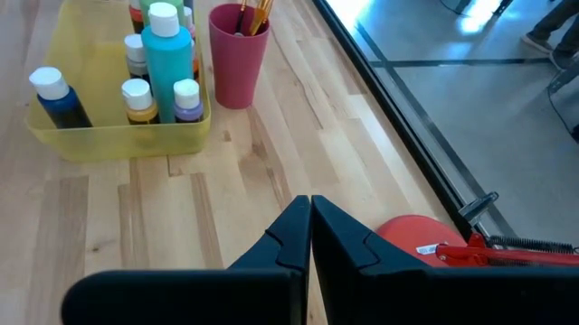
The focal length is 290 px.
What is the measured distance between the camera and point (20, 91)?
39.2cm

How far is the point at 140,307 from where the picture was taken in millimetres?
35

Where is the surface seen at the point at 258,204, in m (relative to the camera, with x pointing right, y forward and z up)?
(-0.037, 0.367, -0.056)

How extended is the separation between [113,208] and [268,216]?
0.574ft

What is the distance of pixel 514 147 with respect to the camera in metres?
1.90

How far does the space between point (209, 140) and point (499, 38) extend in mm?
3371

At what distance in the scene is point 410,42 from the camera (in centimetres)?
239.2

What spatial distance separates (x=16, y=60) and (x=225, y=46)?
320 mm

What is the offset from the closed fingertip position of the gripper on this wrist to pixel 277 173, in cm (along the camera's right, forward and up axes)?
(-2.5, 28.9, 0.0)

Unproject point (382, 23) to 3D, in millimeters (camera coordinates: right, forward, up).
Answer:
(800, 2488, 1161)

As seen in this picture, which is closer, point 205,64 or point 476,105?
point 205,64

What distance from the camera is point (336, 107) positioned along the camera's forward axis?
1.631 ft

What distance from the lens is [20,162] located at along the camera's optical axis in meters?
0.34

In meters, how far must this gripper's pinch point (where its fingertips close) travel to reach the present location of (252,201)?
0.27

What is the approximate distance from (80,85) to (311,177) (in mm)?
354

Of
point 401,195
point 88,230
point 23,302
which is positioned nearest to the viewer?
point 23,302

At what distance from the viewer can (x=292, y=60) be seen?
54.9cm

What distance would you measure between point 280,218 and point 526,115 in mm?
2713

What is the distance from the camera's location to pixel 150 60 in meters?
0.31

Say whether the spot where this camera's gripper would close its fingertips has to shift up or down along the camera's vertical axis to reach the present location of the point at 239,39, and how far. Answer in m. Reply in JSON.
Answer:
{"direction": "up", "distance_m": 0.160}

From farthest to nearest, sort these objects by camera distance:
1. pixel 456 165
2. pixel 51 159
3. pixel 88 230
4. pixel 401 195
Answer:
1. pixel 456 165
2. pixel 401 195
3. pixel 51 159
4. pixel 88 230

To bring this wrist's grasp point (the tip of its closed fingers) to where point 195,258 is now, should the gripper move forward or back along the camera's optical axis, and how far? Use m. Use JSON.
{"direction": "forward", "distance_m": 0.207}

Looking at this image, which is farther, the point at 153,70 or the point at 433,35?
the point at 433,35

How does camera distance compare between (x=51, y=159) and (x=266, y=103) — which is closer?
(x=51, y=159)

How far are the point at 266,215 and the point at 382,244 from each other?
299 millimetres

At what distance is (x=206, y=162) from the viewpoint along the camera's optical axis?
0.39m

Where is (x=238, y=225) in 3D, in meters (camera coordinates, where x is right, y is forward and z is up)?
(-0.058, 0.347, -0.077)
